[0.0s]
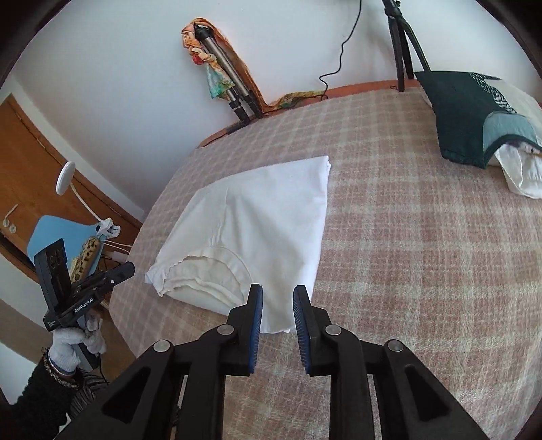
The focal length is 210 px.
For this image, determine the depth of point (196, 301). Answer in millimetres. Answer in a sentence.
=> Its depth is about 223 millimeters.
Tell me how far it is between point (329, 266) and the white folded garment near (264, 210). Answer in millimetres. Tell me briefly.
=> Somewhere around 88 millimeters.
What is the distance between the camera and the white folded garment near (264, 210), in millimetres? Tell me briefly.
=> Estimated at 215 millimeters.
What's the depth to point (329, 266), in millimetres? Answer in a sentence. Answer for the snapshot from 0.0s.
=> Point (329, 266) sits about 176 millimeters away.
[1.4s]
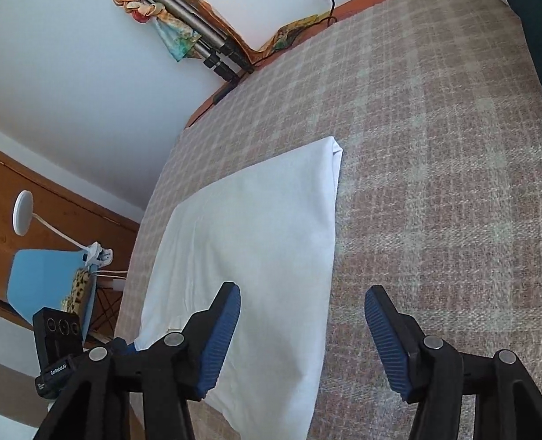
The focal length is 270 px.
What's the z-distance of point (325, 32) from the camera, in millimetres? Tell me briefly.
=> About 290 millimeters from the camera.
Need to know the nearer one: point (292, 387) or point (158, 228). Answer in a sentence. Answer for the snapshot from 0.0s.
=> The closer one is point (292, 387).
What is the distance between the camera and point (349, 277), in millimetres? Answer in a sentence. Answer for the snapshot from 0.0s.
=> The depth is 162 millimeters.
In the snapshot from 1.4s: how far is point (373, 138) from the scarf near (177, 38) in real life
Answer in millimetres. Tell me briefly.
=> About 407 millimeters, straight-line.
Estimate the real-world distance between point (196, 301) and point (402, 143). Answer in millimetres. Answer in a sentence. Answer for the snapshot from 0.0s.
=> That's roughly 317 millimeters.
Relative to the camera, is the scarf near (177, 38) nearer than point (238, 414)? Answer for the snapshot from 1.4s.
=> no
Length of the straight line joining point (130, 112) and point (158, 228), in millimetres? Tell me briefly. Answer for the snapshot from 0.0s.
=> Just about 617 millimeters.
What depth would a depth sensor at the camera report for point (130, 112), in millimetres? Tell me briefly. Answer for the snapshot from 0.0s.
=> Somewhere near 603 millimeters.
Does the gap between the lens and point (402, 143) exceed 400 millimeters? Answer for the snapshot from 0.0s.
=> no
